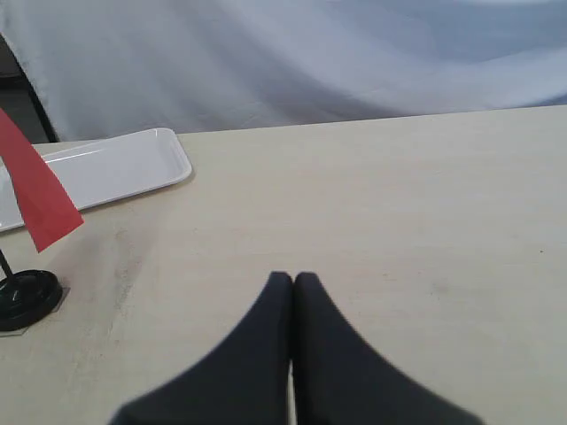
Depth of the tray at (115, 166) from the viewer? No need to be exact.
24 in

Would the spot at (444, 241) be farther from the viewpoint than the spot at (202, 86)? Answer yes or no.
no

quick check: the spot at (236, 318) or the spot at (59, 128) closer to cam?
the spot at (236, 318)

distance camera the spot at (326, 67)
No need to be exact.
43 in

What distance is the spot at (548, 14) from the camera at? No need to be exact.
41 in

I'd like to know the distance between the spot at (548, 14) and the tray at (115, 166). No need to be exact.
41 in

Estimate the distance between the camera and the spot at (349, 21). No need to be exact.
41 in

Report the point-to-point distance between the spot at (326, 67) and the spot at (444, 241). No need to be exact.
30 in

